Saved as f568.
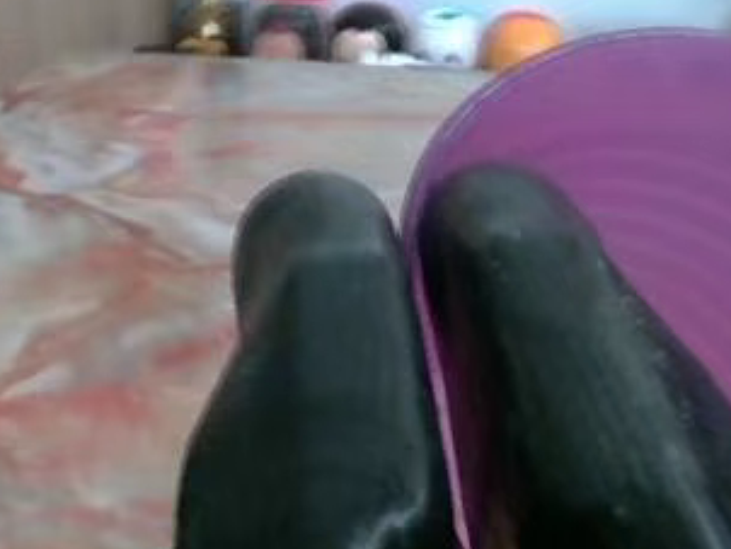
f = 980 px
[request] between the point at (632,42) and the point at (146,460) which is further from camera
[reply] the point at (146,460)
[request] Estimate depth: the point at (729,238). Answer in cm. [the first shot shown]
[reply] roughly 12.4 centimetres
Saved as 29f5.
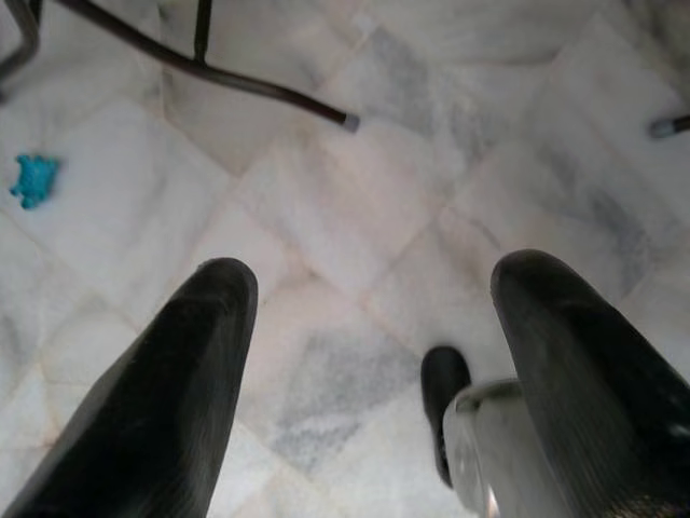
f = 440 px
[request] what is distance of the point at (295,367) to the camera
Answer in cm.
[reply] roughly 64.0 centimetres
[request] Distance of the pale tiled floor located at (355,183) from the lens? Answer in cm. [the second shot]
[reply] roughly 66.3 centimetres
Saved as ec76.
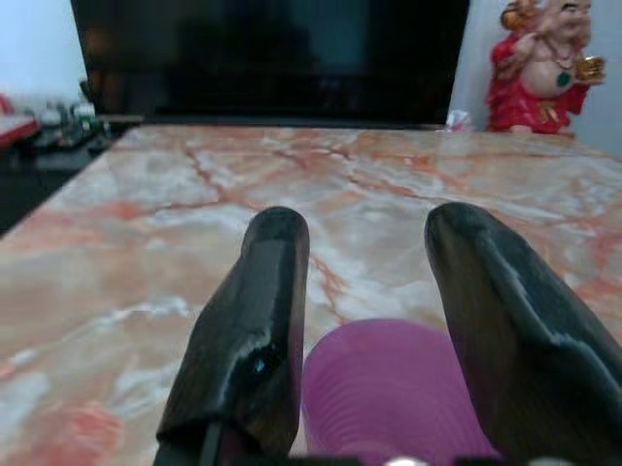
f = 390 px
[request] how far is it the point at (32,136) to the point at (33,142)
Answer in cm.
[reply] roughly 6.3 centimetres
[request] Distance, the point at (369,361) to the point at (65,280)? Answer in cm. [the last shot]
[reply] roughly 27.7 centimetres
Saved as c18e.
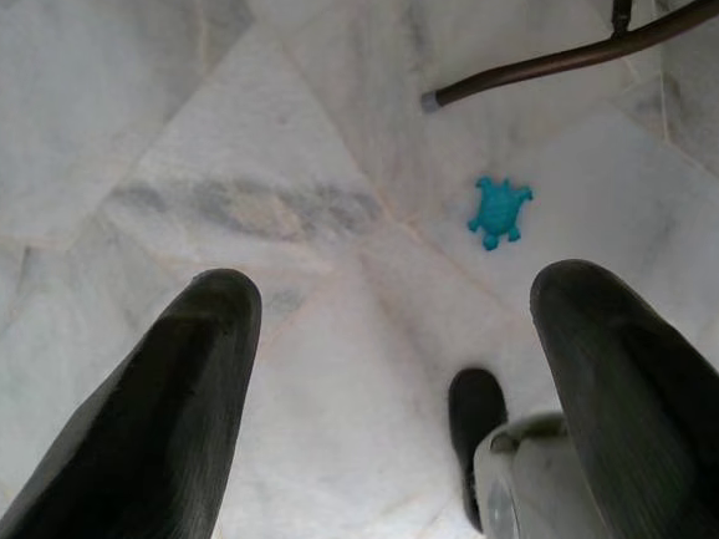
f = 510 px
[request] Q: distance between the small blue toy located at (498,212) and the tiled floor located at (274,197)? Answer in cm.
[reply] roughly 29.3 centimetres
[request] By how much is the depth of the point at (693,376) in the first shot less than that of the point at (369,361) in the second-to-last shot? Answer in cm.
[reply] 9.4 centimetres
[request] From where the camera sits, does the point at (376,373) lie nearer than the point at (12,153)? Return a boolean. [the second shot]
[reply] true
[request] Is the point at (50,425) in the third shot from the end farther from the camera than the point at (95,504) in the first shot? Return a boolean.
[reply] true
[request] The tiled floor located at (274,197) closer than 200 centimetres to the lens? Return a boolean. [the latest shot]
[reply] true
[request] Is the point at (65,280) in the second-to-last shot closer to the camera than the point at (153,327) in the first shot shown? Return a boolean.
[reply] true
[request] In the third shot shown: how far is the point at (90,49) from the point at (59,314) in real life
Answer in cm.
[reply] roughly 100.8 centimetres
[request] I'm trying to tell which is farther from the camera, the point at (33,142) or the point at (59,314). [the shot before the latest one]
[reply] the point at (33,142)
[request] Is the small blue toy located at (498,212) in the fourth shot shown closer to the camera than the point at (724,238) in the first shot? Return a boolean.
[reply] false
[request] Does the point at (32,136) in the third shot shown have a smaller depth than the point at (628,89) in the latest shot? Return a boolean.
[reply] false
